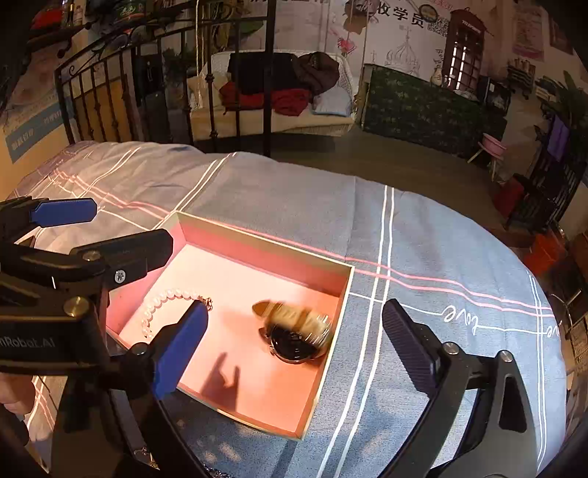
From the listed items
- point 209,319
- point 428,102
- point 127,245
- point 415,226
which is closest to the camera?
point 127,245

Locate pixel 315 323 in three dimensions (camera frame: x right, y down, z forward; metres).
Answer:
(0.016, 0.060, 0.154)

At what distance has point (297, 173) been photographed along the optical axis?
396mm

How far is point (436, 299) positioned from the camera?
0.217 metres

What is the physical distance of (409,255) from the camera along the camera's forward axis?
10.42 inches

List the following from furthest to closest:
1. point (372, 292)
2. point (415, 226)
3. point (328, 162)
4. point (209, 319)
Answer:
point (328, 162), point (415, 226), point (372, 292), point (209, 319)

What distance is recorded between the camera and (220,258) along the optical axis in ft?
0.819

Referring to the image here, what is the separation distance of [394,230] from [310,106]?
4.283 ft

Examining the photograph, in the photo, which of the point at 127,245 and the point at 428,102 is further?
the point at 428,102

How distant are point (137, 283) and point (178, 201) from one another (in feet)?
0.606

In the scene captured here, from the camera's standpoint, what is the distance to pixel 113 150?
1.514 ft

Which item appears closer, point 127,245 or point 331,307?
point 127,245

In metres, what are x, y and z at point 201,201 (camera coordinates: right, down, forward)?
(-0.143, -0.058, 0.328)

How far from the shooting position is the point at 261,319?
203mm

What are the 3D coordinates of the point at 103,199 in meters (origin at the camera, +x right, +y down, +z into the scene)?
(-0.390, -0.079, 0.335)

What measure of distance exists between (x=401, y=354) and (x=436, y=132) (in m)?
2.645

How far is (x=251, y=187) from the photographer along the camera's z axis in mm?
353

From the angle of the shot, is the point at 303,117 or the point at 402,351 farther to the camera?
the point at 303,117

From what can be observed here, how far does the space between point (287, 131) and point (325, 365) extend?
1.371 meters

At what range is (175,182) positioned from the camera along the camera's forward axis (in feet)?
1.212

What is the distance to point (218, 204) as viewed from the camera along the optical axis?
0.323m

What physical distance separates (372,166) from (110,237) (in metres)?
1.638

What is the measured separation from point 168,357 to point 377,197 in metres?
0.355
